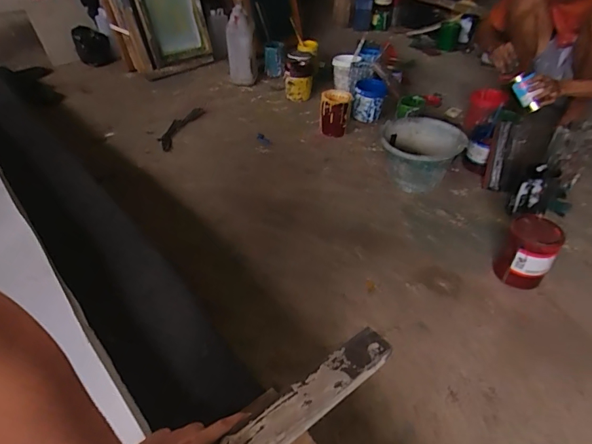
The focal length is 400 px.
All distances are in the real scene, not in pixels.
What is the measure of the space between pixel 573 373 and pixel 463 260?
1.071ft

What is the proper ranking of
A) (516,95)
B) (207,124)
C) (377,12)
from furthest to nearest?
(377,12), (207,124), (516,95)

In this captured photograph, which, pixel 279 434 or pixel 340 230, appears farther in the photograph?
pixel 340 230

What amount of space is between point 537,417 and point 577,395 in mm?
97

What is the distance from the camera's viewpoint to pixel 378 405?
73.3 cm

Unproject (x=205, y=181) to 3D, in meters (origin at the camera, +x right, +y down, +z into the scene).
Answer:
(-0.277, -0.124, 1.224)

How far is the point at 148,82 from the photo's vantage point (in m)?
1.655

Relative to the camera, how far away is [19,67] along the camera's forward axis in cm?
168.4

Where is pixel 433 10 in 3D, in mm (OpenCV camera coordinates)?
(758, -1167, 2198)

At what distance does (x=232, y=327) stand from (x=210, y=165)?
0.610 meters

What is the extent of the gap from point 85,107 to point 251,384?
52.84 inches

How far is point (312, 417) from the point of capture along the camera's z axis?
511mm

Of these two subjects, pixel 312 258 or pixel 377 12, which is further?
pixel 377 12

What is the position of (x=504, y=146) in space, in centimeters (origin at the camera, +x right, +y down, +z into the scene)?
(60.3, -21.9, 114.9)

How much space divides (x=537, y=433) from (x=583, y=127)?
801mm

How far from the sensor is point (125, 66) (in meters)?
1.725

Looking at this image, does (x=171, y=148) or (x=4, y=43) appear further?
(x=4, y=43)

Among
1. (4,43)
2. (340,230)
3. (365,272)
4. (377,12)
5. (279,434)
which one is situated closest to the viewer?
(279,434)

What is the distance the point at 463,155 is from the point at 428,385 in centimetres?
77.3

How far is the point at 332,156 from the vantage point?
1331 millimetres

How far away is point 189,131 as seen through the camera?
142.5cm

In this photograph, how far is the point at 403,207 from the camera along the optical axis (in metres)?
1.126

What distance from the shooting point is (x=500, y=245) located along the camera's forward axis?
99.4 cm
